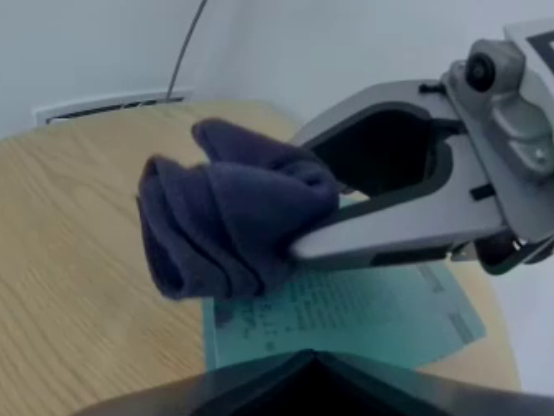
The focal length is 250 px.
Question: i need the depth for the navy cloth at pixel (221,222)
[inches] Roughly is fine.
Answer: 4 inches from the camera.

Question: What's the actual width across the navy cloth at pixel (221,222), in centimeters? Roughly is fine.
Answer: About 9 centimeters across.

